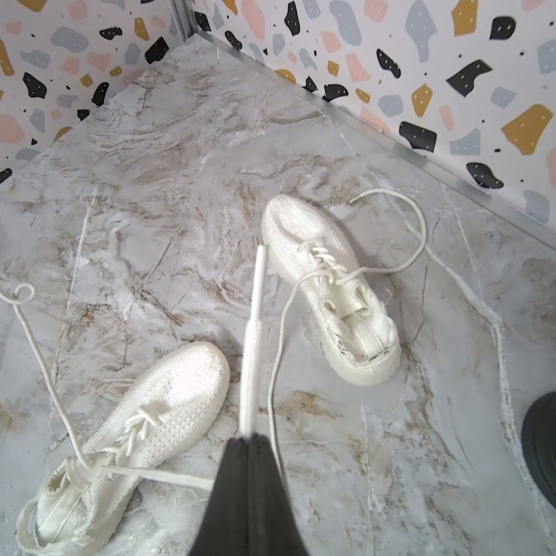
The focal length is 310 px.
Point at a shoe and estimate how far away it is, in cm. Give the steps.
Position in the image: (312, 259)
Edge pixels: (278, 195), (385, 379)
Size in the image = sqrt((385 - 278)**2 + (379 - 195)**2) = 213 px
Physical size ~ 23.9 cm
Depth = focal length * physical size / size in the image = 310 * 23.9 / 213 = 34.8 cm
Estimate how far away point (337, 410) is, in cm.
33.2
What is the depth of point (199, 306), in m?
0.403
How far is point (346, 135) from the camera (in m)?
0.473
